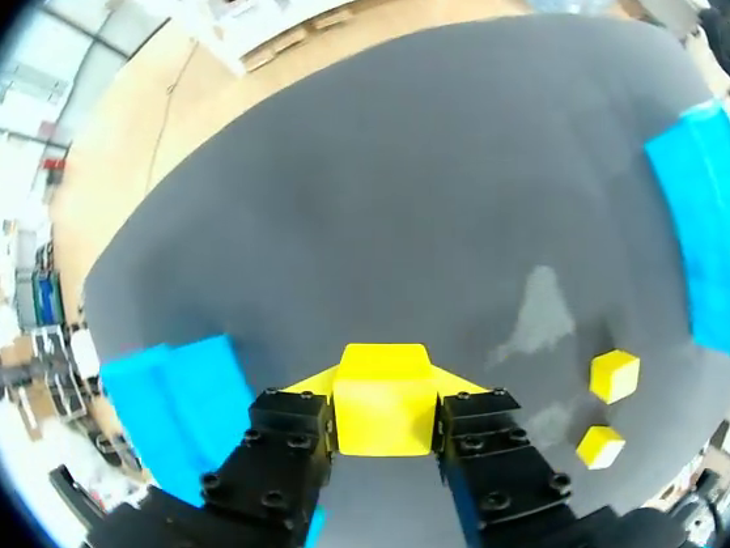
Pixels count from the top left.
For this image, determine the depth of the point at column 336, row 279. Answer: about 18.9 centimetres
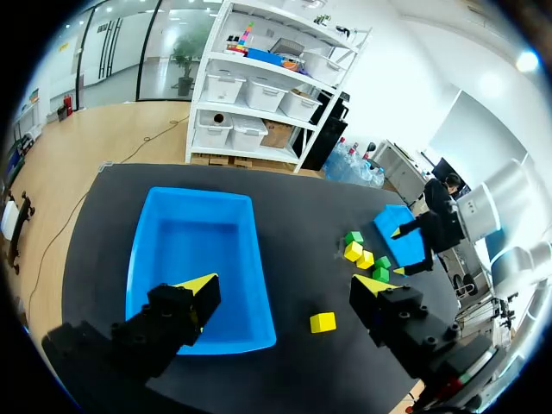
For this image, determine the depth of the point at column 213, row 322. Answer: about 20.6 centimetres
